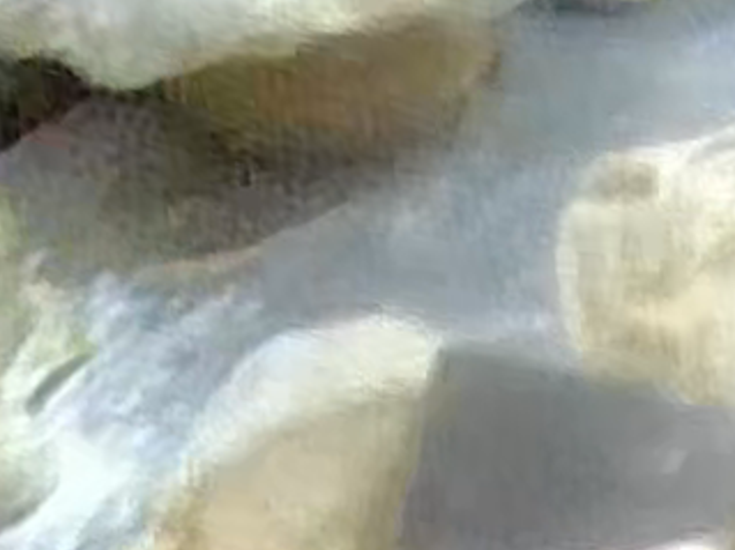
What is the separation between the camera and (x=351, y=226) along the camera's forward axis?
72.5 centimetres

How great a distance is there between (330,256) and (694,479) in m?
0.24

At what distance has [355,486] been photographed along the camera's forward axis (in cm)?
55.2

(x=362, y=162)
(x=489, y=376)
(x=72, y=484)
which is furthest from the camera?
(x=362, y=162)

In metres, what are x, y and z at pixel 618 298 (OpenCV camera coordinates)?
(0.084, 0.008, 0.611)

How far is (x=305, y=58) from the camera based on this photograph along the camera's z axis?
0.69 m

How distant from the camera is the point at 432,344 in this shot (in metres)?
0.56

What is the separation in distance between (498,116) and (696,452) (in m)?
0.26

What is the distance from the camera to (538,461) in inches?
20.73

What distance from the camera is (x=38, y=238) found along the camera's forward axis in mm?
728

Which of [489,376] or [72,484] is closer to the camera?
[489,376]

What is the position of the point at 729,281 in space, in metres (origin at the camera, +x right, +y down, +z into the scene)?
(0.118, 0.002, 0.588)

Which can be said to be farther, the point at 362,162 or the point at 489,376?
the point at 362,162

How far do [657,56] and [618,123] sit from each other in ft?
0.14

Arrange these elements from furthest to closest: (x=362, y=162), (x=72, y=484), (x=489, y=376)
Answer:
(x=362, y=162) → (x=72, y=484) → (x=489, y=376)

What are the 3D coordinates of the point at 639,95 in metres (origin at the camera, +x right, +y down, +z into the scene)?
(0.112, -0.075, 0.748)

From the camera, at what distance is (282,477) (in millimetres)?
556

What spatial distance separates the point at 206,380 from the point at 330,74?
123 mm

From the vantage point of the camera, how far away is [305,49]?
68.5cm

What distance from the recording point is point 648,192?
63.4 centimetres

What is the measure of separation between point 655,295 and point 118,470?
198mm
